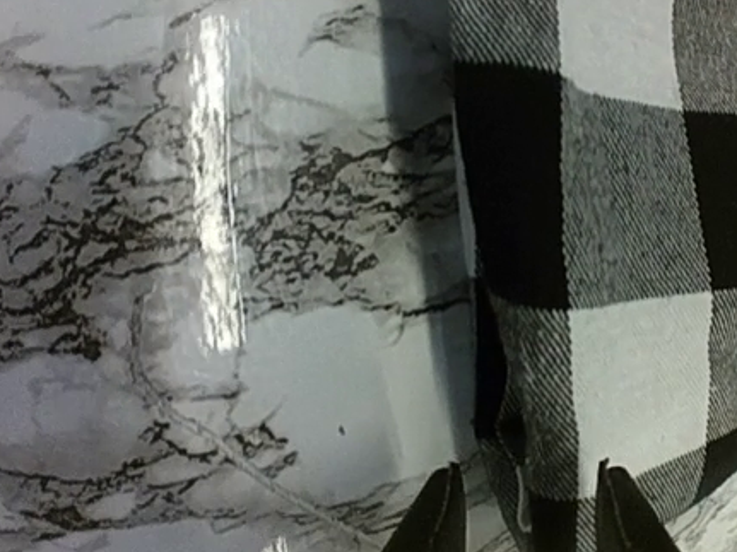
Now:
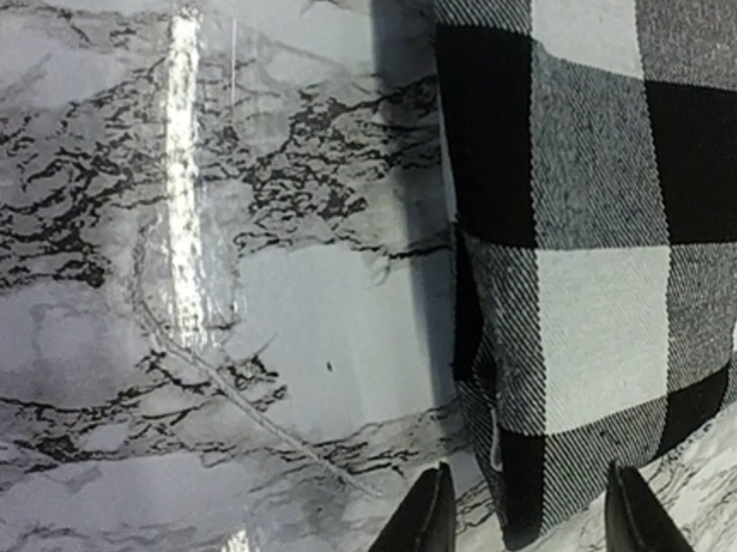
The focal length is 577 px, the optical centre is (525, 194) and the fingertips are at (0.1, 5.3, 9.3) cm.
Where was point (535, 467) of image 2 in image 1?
[567, 531]
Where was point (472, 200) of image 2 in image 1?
[498, 259]
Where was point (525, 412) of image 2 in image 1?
[557, 478]
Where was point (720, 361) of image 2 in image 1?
out of view
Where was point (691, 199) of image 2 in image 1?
[733, 238]
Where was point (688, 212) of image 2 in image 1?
[730, 253]
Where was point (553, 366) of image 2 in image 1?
[586, 430]
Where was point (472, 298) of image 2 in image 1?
[497, 357]
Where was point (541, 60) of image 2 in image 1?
[571, 99]
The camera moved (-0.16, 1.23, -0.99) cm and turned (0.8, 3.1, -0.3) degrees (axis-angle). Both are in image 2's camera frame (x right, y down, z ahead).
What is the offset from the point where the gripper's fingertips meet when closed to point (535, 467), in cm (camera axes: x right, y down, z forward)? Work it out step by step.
Same point in image 1: (567, 531)
Lens distortion: too large to triangulate
Depth by eye ~ 11.0 cm
Right of the camera ~ 0.2 cm
Down from the camera ~ 5.6 cm
From the fingertips = (right, down, depth) - fingertips = (0.2, 5.6, 11.0) - (0.1, 5.3, 9.3) = (0.1, 0.3, 1.7) cm
Between the fingers? maybe
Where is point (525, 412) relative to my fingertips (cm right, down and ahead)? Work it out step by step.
Same point in image 1: (557, 478)
Lens distortion: too large to triangulate
Depth by eye ~ 10.7 cm
Right of the camera ~ 0.0 cm
Down from the camera ~ 4.2 cm
From the fingertips = (right, down, depth) - fingertips = (0.0, 4.2, 10.7) - (0.1, 5.3, 9.3) = (-0.1, -1.1, 1.4) cm
Between the fingers? no
